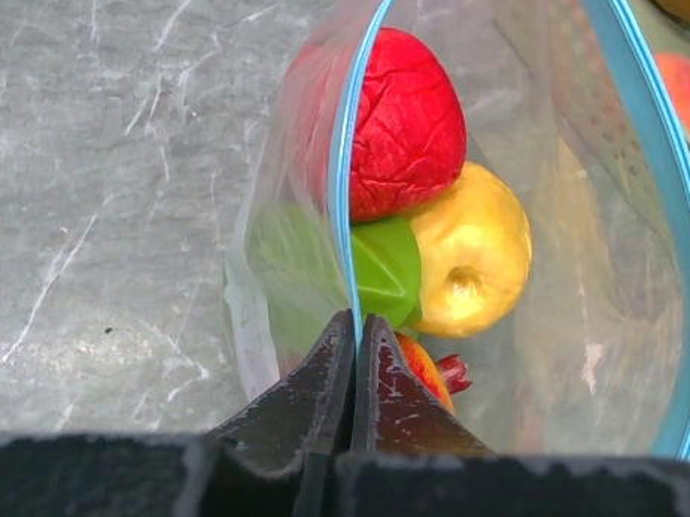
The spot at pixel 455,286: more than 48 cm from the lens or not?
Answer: No.
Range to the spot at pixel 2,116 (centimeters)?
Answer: 35.1 cm.
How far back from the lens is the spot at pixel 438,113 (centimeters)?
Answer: 21.7 cm.
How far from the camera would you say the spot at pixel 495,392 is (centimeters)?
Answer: 38.9 cm.
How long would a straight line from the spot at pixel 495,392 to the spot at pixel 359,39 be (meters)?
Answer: 0.289 m.
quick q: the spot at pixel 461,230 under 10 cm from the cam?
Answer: No.
